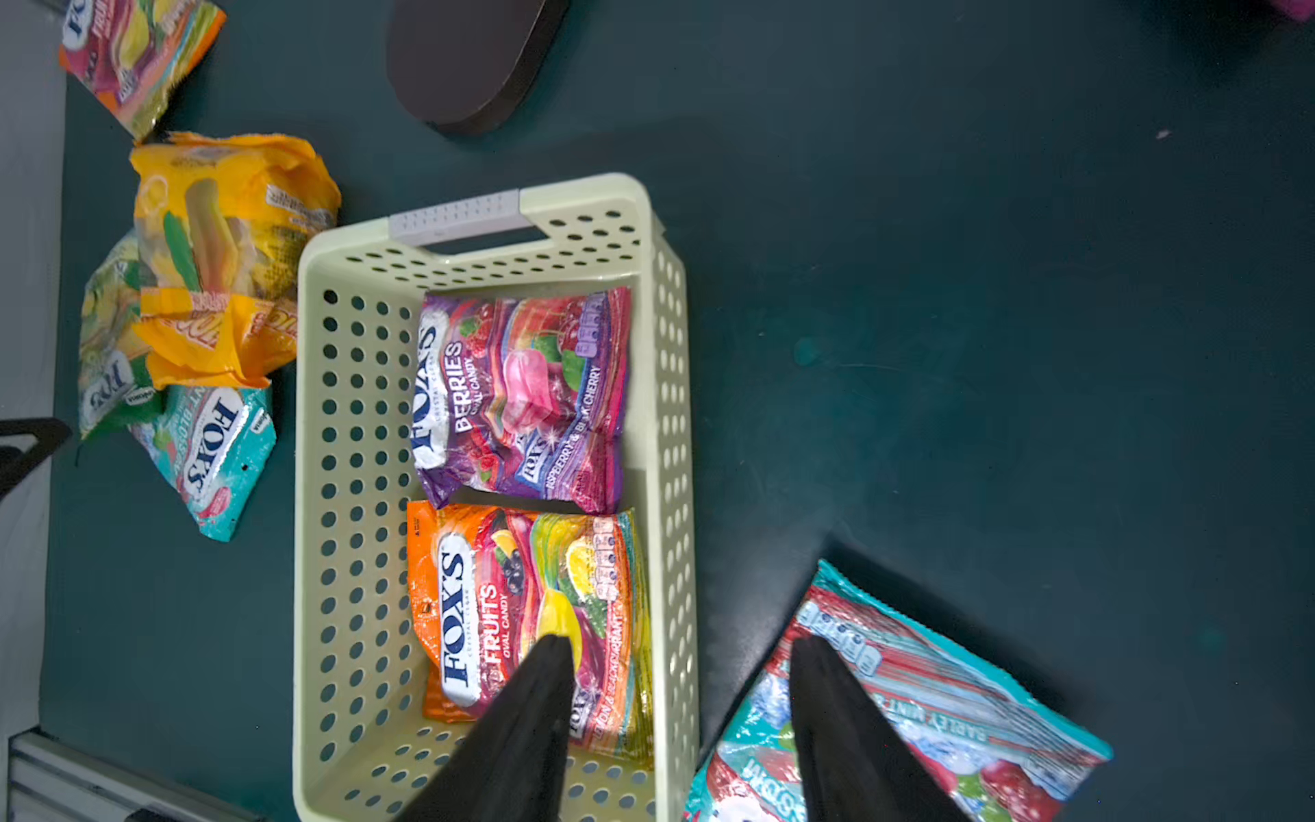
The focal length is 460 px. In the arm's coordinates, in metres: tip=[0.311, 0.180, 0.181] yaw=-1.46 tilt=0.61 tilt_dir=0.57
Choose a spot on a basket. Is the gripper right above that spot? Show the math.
Basket: at (355, 497)
Spot straight below the gripper: (766, 523)
Gap right in the picture ≈ -0.235 m
Gap up in the picture ≈ 0.010 m
Picture right, in the arm's axes = (cos(yaw), sin(yaw)) = (cos(-1.46), sin(-1.46)) = (0.111, -0.994)
Picture up, in the arm's axes = (-sin(yaw), cos(yaw)) = (0.994, 0.111)
Move = gap right × picture right + gap up × picture up = -0.235 × (0.111, -0.994) + 0.010 × (0.994, 0.111) = (-0.016, 0.235) m
New position = tip + move = (0.311, 0.180) + (-0.016, 0.235) = (0.295, 0.415) m
Distance to move = √((-0.016)² + 0.235²) = 0.236 m
Lined up (within 0.02 m)? 0.236 ≥ 0.02, so no
